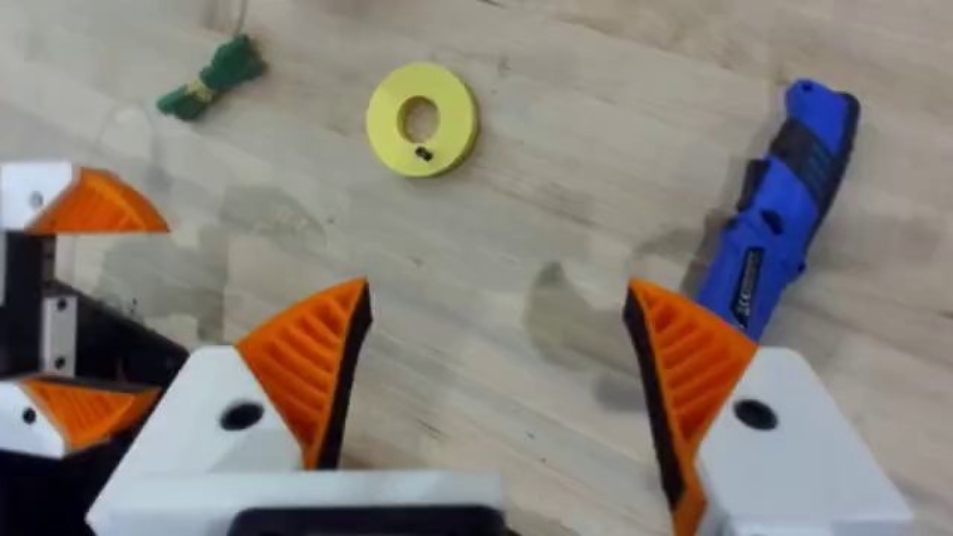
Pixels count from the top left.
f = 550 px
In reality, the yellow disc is 8.6 cm wide.
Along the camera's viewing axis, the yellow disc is 42.2 cm out.
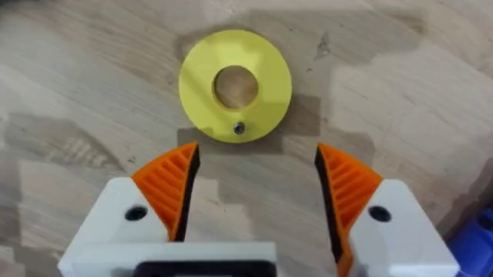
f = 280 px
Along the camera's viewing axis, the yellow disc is 21.2 cm out.
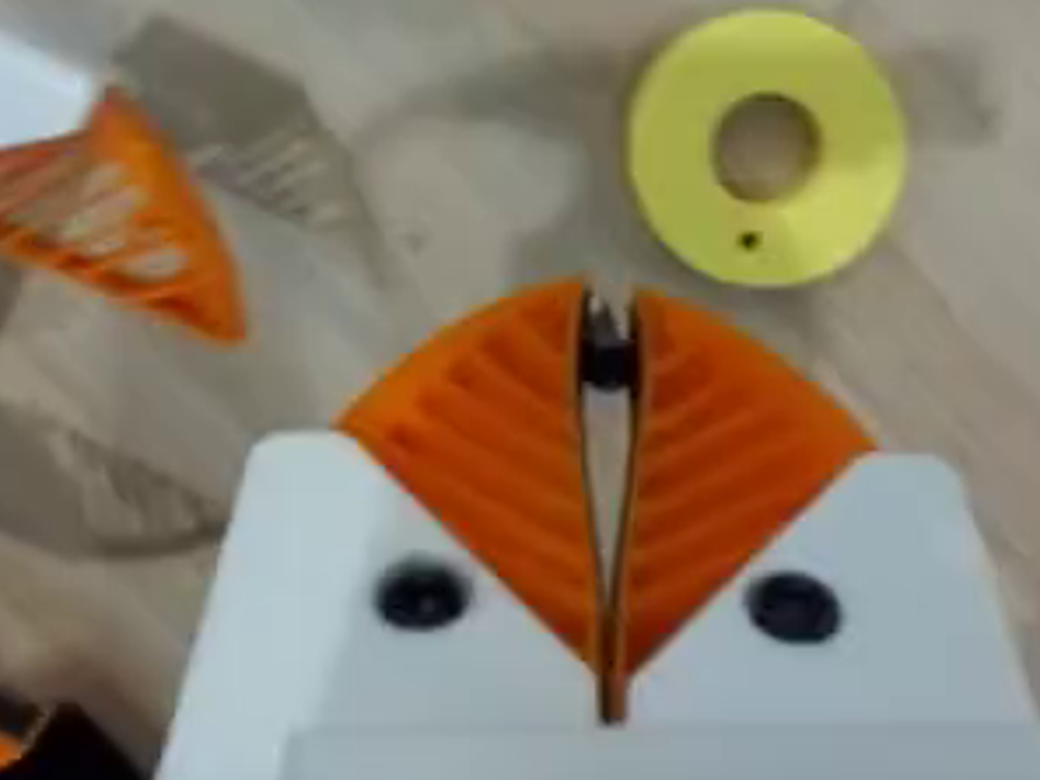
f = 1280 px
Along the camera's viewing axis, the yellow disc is 41.2 cm out.
